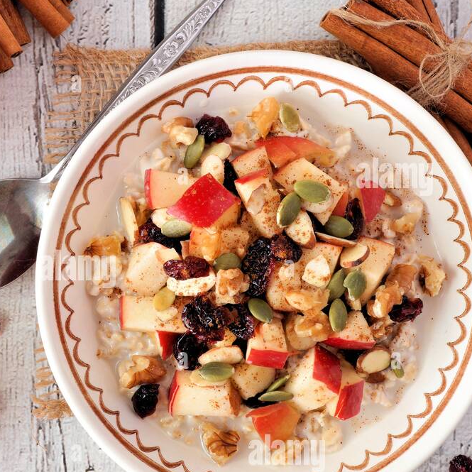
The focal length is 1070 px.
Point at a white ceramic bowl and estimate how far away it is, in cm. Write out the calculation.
Location: (438, 324)
Opposite edges: (84, 147), (460, 416)
Size in pixels = sqrt((460 - 84)**2 + (416 - 147)**2) = 462 px
Actual size ~ 16.7 cm
Distance = focal length * actual size / size in pixels = 1070 * 16.7 / 462 = 38.7 cm
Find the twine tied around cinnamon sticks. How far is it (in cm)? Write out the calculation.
Location: (431, 64)
Opposite edges: (335, 8), (462, 71)
Size in pixels = sqrt((462 - 335)**2 + (71 - 8)**2) = 142 px
Actual size ~ 5.2 cm
Distance = focal length * actual size / size in pixels = 1070 * 5.2 / 142 = 39.2 cm
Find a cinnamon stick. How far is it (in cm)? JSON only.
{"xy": [409, 77], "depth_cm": 40.1}
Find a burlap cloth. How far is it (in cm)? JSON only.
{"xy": [99, 92], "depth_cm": 41.5}
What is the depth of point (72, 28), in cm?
41.7
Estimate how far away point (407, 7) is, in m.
0.399
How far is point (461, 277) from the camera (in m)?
0.388
